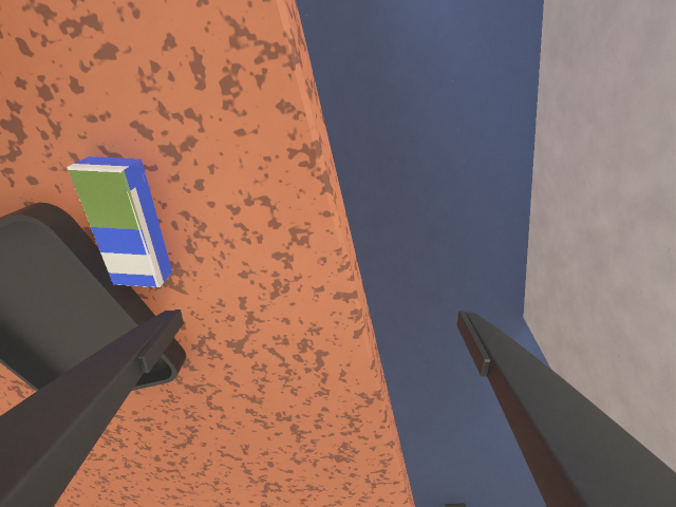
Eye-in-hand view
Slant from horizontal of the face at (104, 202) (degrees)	0
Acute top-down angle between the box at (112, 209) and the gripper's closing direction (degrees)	88
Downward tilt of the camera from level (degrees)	57
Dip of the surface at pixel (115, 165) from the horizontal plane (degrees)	88
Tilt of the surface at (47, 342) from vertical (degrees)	90
